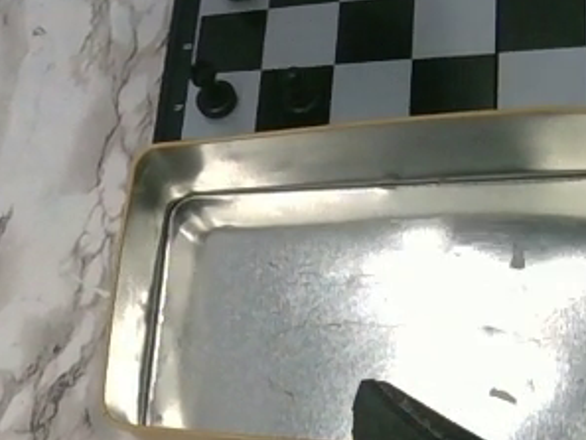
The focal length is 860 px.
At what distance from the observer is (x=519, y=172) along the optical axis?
0.345m

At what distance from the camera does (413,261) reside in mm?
348

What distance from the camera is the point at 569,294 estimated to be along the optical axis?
333 millimetres

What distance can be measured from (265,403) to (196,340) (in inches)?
1.58

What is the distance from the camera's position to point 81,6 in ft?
1.454

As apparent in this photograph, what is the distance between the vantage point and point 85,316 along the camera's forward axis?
37.1 cm

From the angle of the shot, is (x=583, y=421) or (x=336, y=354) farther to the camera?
(x=336, y=354)

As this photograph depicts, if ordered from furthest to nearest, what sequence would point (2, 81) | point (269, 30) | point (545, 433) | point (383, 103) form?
1. point (2, 81)
2. point (269, 30)
3. point (383, 103)
4. point (545, 433)

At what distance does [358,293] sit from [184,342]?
73mm

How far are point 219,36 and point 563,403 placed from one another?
211 millimetres

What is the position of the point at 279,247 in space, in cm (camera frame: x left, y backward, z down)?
(0.7, -36.1, 1.2)

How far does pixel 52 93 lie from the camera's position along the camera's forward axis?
42.5 centimetres

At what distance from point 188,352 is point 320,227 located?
0.075m

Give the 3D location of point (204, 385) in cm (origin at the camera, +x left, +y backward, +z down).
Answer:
(3.6, -34.2, 6.7)

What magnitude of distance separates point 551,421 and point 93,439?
17.7cm

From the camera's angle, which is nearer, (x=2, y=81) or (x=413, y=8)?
(x=413, y=8)

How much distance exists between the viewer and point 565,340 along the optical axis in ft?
1.070

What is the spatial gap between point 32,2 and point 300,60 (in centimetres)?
16.5

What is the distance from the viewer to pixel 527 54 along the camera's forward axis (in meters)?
0.361

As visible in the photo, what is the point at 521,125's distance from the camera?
324mm

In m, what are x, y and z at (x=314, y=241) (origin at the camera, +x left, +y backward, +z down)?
(-0.008, -0.360, 0.009)

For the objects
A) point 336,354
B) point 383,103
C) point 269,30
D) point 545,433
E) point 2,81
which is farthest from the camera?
point 2,81

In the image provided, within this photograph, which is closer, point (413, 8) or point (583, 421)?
point (583, 421)
